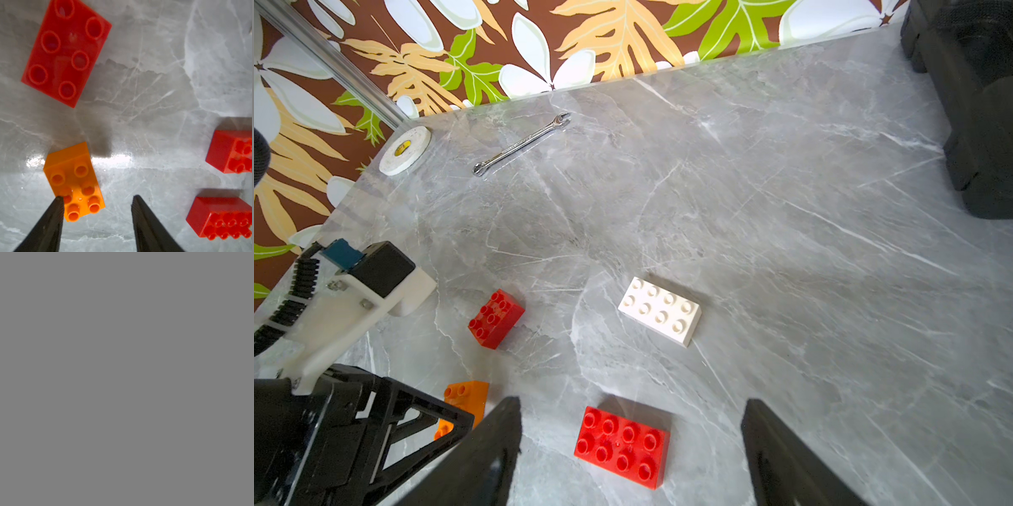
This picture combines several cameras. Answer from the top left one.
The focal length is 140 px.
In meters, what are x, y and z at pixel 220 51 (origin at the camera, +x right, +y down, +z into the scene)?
(0.072, -0.055, 0.129)

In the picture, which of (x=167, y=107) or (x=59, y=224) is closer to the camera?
(x=59, y=224)

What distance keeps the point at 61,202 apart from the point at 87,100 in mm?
67

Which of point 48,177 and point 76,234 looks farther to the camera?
point 76,234

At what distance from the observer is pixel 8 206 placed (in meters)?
0.10

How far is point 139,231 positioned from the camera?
0.09 meters

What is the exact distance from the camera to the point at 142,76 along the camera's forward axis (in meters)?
0.11

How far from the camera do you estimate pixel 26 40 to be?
7.6cm

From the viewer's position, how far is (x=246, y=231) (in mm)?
180

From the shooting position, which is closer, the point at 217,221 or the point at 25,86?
the point at 25,86

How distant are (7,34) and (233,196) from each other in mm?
265

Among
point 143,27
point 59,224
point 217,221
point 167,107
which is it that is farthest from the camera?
point 217,221

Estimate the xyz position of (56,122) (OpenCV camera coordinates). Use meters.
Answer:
(-0.051, -0.002, 0.097)

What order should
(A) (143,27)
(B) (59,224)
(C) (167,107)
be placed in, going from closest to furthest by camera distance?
(B) (59,224), (A) (143,27), (C) (167,107)

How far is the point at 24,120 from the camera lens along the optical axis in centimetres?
8.8

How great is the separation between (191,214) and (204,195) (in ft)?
0.08

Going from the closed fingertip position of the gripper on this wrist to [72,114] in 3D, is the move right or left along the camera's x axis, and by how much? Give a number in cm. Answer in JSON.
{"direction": "left", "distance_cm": 2.0}

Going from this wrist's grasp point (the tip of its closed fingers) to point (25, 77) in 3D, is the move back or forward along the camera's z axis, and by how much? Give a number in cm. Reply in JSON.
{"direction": "back", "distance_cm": 2.7}

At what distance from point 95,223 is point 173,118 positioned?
12.0 centimetres

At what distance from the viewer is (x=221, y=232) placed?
16.8 cm

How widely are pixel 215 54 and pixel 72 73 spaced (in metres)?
0.12

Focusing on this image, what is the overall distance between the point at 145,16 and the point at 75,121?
0.08m

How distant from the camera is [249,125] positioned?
16.7 cm

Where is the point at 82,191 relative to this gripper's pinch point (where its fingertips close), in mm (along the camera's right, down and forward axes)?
(-11, -7, 2)

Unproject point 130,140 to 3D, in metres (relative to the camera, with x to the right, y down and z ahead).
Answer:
(0.003, 0.011, 0.124)

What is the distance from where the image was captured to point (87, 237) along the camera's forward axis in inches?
5.53

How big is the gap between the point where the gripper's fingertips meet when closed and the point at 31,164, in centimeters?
5.8
